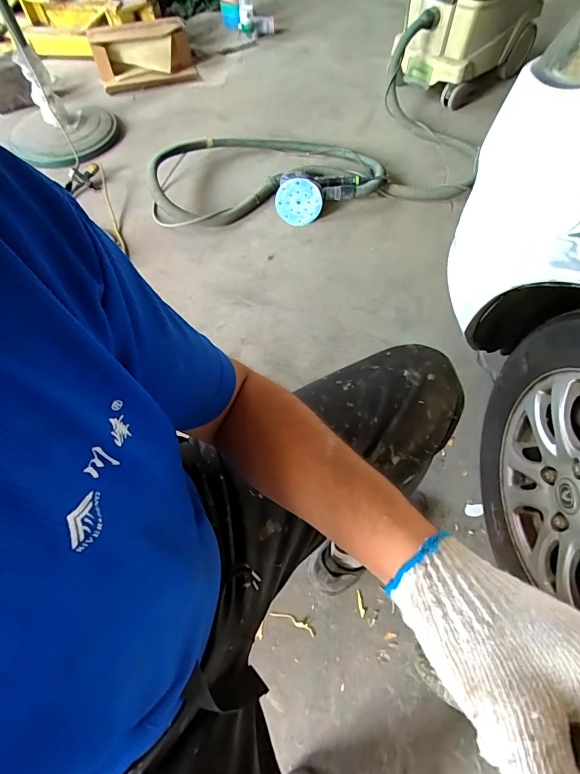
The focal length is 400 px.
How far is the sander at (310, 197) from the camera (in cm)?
127.7
